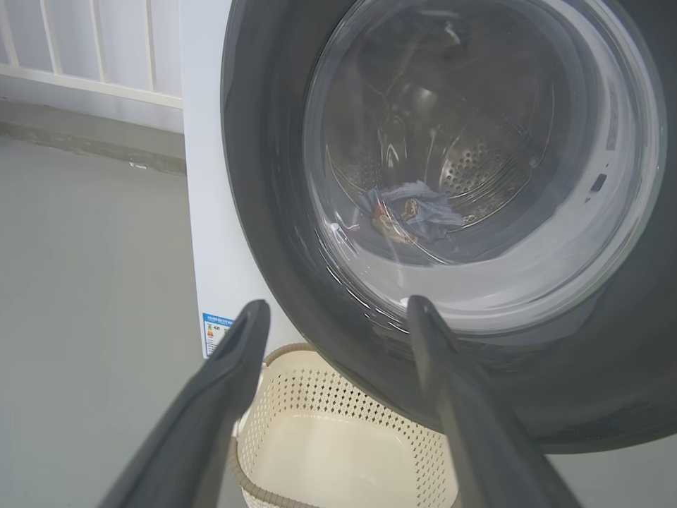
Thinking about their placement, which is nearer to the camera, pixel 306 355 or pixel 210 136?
pixel 210 136

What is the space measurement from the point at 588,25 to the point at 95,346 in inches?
30.72

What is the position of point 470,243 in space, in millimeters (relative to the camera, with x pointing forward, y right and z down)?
(436, 169, -14)

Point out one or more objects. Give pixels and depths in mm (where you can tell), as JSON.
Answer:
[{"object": "door glass", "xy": [482, 140]}, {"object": "white railing", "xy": [61, 75]}, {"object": "basket", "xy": [334, 444], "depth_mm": 526}]

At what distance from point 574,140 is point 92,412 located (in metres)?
0.712

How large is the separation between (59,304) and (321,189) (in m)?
0.576

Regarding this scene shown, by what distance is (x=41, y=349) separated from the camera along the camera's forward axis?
1.836 feet

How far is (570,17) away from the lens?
274 mm

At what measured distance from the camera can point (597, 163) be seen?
0.353m

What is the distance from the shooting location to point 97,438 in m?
0.468

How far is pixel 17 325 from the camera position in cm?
58.6

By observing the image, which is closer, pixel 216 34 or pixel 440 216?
pixel 216 34

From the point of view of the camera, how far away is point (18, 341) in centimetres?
56.3

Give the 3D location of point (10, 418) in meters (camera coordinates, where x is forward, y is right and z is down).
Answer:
(0.464, -0.451, 0.226)

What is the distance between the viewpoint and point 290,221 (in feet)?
1.263

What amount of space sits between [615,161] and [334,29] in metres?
0.317

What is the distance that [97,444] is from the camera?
1.511ft

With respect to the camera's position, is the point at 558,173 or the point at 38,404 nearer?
the point at 558,173
